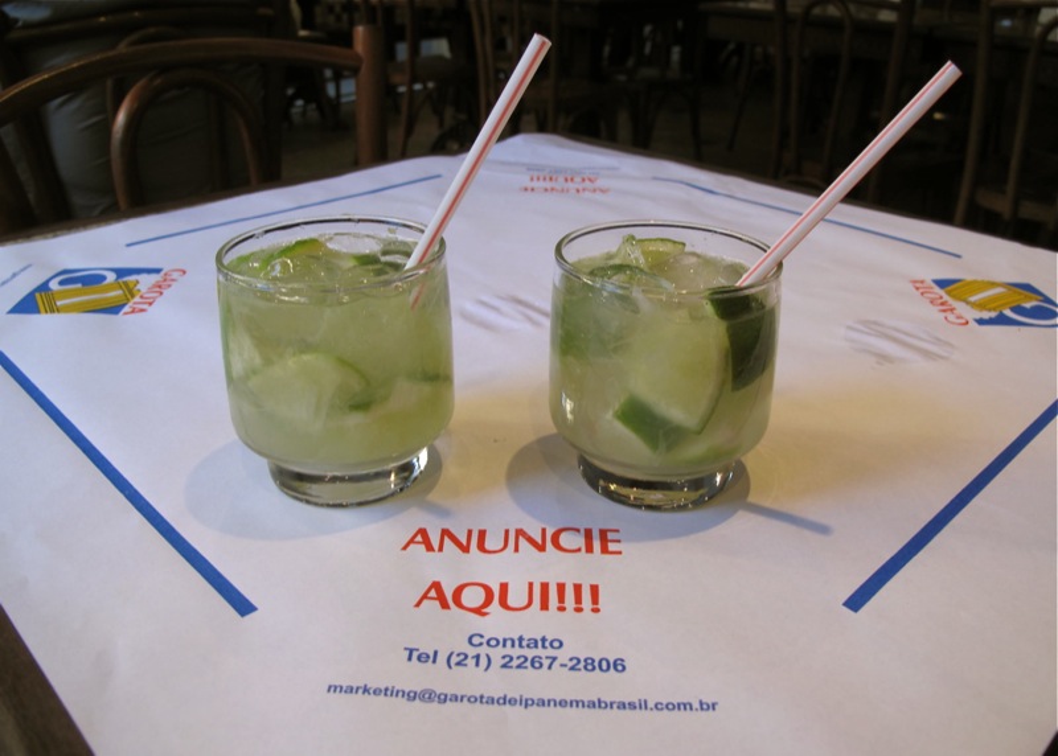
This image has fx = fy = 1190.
(1) Depth of the green cocktail drink near [336, 353] from the viewer?
A: 78 centimetres
B: 42 centimetres
C: 23 centimetres
Solution: B
(2) Estimate the distance from the camera to the lime wedge near [673, 379].
A: 112 centimetres
B: 69 centimetres
C: 42 centimetres
Solution: C
(3) How far is the glass rim near [323, 284] from where the picture was taken?
A: 41 centimetres
B: 64 centimetres
Solution: A
